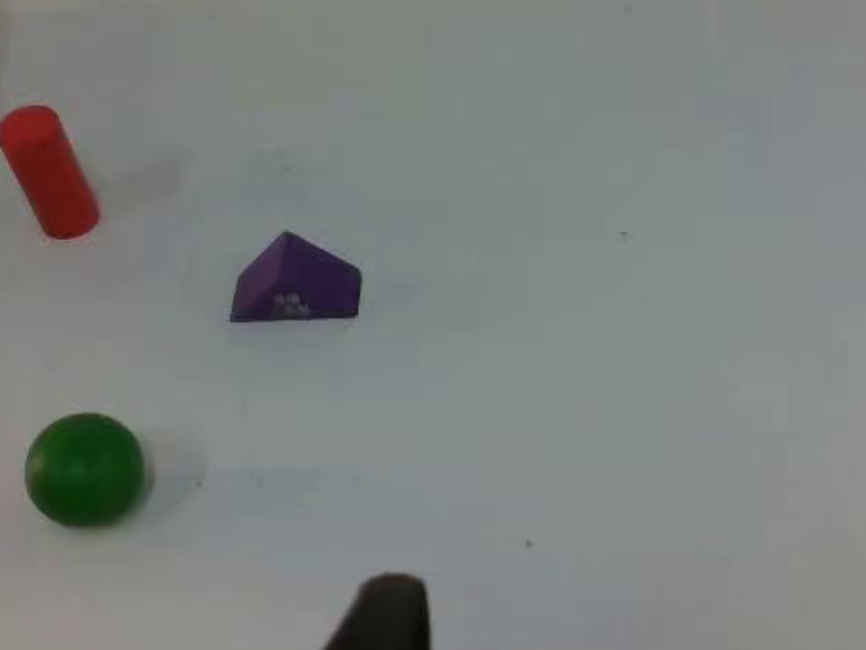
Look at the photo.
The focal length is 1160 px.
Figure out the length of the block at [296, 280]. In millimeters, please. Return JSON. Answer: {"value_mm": 55}
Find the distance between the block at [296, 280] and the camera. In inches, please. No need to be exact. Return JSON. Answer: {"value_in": 20}
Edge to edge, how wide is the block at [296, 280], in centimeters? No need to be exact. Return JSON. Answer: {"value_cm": 4}
